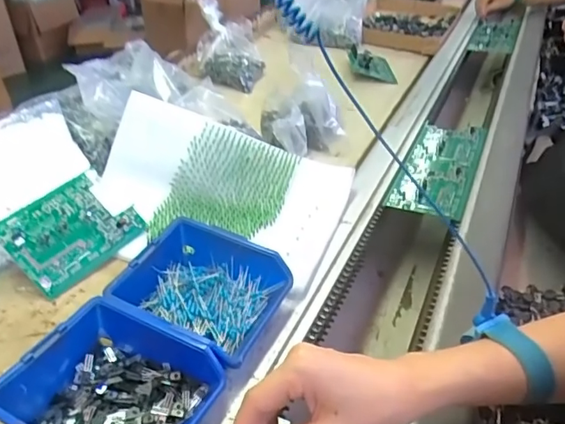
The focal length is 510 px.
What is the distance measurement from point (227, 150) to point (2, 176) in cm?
25.4

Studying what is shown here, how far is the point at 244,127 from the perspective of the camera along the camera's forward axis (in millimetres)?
694

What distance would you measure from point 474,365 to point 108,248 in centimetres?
38.0

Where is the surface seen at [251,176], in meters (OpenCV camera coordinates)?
(-0.039, -0.043, 0.622)

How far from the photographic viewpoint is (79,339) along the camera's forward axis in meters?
0.41

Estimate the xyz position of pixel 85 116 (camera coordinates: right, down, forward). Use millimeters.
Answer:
(-267, -130, 683)

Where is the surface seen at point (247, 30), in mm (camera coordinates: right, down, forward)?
(-69, -354, 990)

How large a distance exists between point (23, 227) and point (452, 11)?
1156mm

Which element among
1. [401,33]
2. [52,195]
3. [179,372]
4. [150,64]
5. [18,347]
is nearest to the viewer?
[179,372]

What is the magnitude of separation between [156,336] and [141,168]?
0.894 ft

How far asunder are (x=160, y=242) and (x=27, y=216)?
154 millimetres

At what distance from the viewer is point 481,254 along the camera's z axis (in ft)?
1.90

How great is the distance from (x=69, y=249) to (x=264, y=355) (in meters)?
0.24

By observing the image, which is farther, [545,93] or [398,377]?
[545,93]

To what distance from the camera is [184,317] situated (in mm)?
448

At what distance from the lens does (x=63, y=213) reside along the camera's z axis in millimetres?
537

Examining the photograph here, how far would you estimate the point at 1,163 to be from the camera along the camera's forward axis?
56.5cm

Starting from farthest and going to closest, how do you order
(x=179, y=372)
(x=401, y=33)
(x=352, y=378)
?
(x=401, y=33)
(x=179, y=372)
(x=352, y=378)

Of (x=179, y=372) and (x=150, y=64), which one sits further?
(x=150, y=64)

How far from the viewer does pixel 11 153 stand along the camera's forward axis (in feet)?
1.91

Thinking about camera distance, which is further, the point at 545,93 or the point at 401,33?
the point at 401,33

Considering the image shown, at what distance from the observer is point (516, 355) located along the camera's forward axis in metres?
0.34

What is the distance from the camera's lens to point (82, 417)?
0.37 m
